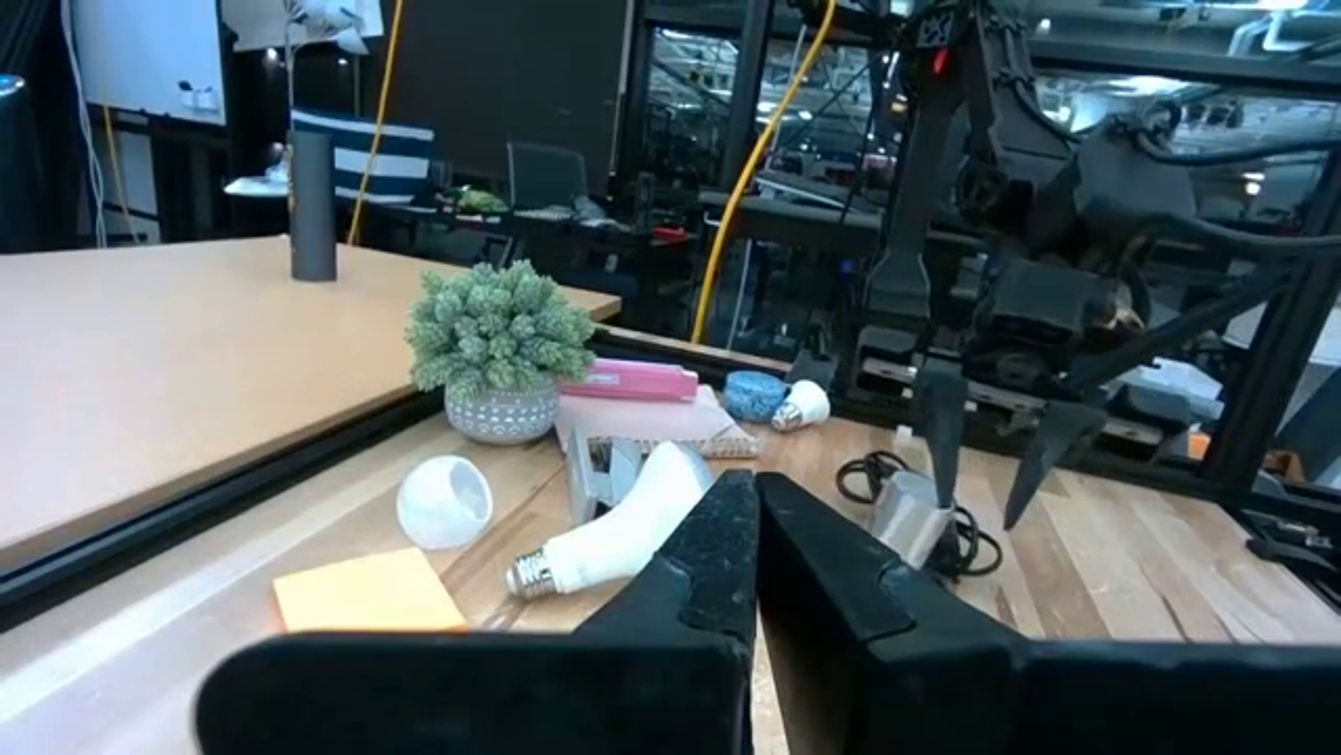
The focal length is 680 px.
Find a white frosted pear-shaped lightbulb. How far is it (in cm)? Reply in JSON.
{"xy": [602, 552], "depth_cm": 38.2}
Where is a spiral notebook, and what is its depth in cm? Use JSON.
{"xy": [696, 422], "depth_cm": 64.4}
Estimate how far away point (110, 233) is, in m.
3.65
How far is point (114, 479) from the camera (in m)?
0.45
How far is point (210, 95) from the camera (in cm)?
343.6
